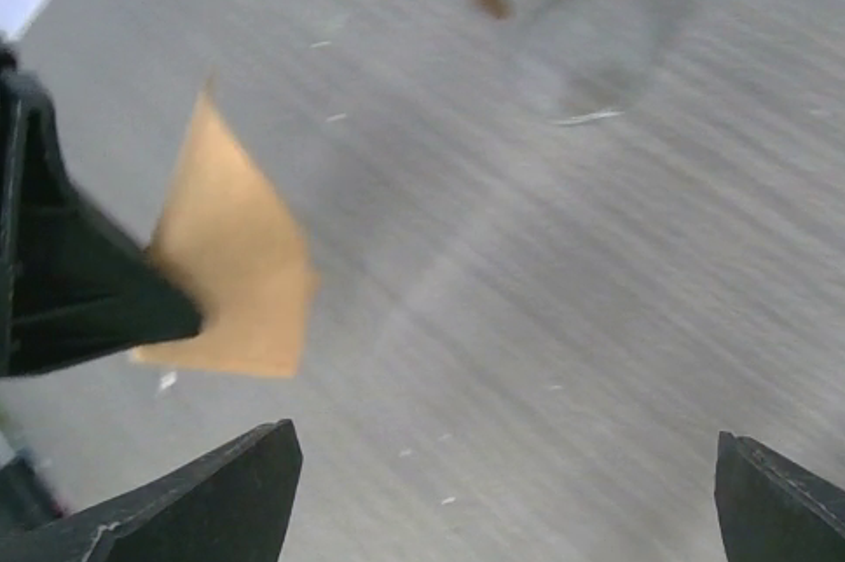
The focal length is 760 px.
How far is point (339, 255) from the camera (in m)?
0.43
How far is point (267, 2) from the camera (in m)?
0.49
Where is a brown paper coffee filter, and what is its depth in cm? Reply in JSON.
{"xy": [227, 248], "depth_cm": 29.7}
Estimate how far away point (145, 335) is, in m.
0.29
